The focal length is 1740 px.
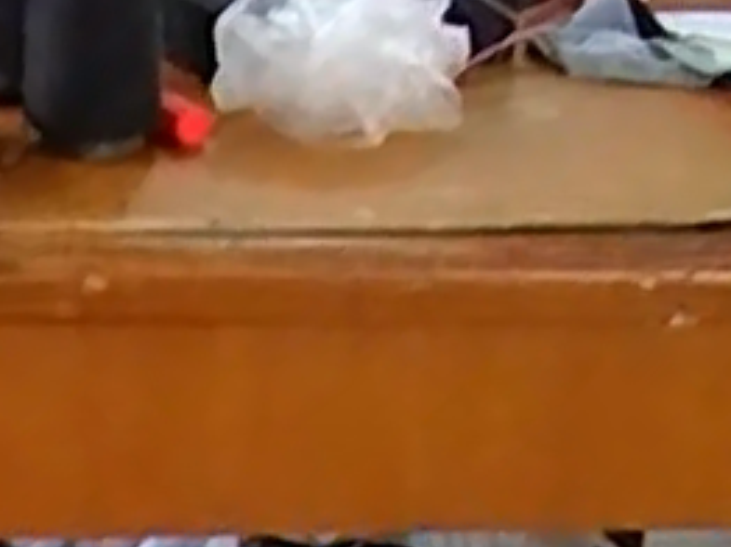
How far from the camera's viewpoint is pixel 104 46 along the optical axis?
602 mm

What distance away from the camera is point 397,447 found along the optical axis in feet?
1.97

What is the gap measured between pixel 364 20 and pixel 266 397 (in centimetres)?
15.0

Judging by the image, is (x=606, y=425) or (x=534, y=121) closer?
(x=606, y=425)

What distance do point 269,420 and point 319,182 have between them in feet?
0.29

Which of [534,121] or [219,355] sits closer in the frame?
[219,355]

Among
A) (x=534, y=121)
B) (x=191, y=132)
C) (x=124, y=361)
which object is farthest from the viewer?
(x=534, y=121)

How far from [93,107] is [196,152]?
0.04m

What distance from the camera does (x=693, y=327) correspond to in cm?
57.6

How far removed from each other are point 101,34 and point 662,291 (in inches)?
8.32

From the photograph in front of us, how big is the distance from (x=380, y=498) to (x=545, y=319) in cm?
8.9

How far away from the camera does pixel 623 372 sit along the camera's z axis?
23.17 inches

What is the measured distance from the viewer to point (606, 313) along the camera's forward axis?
0.57 m

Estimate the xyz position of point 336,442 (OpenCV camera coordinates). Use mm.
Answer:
(-10, 57, 593)

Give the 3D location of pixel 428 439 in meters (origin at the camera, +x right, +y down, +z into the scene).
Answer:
(0.021, 0.057, 0.599)

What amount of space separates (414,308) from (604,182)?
0.542 feet

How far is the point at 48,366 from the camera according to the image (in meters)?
0.56

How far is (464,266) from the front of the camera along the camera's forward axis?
0.57 m

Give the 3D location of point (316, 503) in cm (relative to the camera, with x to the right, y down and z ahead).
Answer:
(-1.7, 7.9, 60.2)

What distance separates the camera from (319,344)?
22.71 inches

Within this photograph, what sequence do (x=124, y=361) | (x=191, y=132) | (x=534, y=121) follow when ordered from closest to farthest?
(x=124, y=361) < (x=191, y=132) < (x=534, y=121)

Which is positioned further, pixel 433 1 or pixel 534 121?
pixel 534 121

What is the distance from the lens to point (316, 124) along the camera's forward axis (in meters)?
0.63
